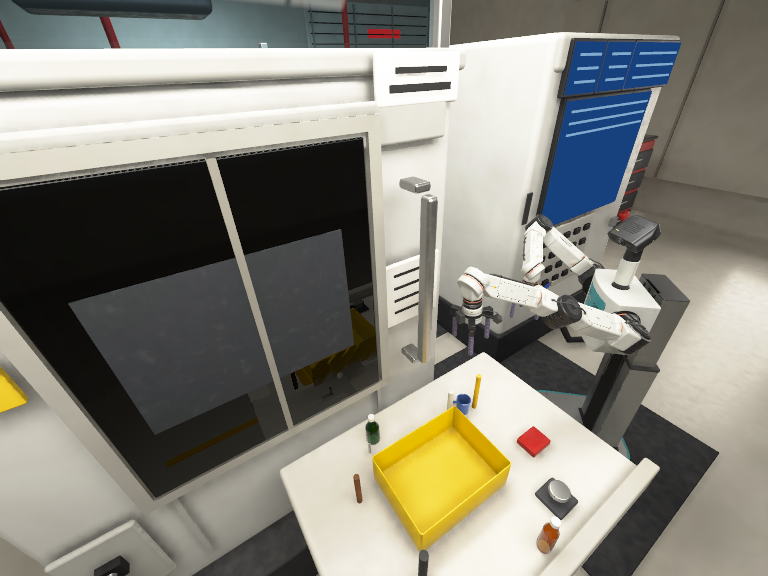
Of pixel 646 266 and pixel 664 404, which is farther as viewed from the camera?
pixel 646 266

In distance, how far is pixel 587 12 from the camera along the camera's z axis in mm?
5115

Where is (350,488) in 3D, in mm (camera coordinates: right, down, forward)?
(-118, 709, 1190)

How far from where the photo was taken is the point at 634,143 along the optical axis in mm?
2385

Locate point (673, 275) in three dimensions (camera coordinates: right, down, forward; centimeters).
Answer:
(333.2, -14.4, 387.5)

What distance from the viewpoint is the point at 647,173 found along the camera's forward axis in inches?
202.18

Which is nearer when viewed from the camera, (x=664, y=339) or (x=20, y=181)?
(x=20, y=181)

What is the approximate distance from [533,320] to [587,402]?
2.976ft

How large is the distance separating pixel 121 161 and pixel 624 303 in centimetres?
169.6

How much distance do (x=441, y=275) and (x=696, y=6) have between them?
4902mm

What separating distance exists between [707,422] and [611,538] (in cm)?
122.5

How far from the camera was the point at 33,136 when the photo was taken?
1.954 feet

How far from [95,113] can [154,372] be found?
598 millimetres

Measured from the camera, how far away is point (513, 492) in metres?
1.159

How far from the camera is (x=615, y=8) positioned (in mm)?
4824

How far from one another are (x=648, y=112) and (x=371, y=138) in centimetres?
256.9

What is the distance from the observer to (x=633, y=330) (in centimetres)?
129.5

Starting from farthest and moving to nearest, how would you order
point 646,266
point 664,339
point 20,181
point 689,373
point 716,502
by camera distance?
point 646,266 > point 689,373 > point 716,502 > point 664,339 > point 20,181

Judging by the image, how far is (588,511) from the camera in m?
1.101

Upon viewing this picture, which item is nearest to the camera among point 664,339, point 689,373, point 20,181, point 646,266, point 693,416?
point 20,181

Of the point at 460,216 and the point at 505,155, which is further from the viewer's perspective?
the point at 460,216

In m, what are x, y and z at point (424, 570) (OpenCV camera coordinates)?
(0.107, 0.747, 0.890)

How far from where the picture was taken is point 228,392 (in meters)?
1.020
